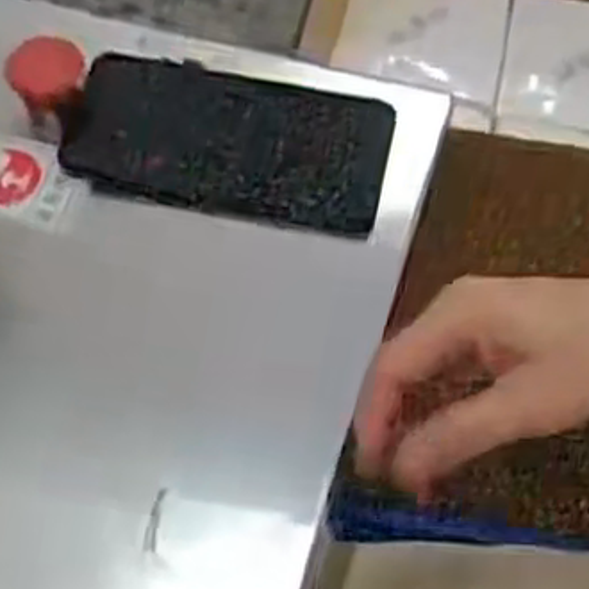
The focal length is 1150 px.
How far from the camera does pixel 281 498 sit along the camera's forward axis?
0.565 metres

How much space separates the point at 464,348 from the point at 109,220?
0.671 feet

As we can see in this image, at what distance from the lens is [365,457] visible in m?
0.471

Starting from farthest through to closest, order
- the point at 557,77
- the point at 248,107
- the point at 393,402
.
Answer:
the point at 557,77 → the point at 248,107 → the point at 393,402

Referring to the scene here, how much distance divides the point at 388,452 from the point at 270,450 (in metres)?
0.114

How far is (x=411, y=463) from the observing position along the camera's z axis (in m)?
0.470

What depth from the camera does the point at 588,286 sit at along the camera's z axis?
481 millimetres

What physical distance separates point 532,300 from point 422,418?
0.067 metres

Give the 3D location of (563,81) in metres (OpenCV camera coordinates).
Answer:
(0.195, -0.153, 0.874)

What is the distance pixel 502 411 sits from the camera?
18.33 inches

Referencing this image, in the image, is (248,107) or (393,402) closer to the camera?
(393,402)

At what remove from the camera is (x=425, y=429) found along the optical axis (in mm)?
466

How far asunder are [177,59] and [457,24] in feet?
0.971

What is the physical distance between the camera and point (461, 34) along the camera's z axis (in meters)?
0.858

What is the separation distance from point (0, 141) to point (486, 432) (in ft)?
0.973

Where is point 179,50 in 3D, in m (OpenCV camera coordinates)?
(-0.062, -0.129, 0.636)

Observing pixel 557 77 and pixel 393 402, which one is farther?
pixel 557 77

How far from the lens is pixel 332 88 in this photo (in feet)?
2.036

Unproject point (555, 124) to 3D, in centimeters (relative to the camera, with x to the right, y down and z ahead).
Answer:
(18.6, -11.9, 85.0)

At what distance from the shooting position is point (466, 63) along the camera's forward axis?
2.813 ft

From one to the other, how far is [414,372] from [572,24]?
52.1cm

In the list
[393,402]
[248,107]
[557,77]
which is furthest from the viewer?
[557,77]
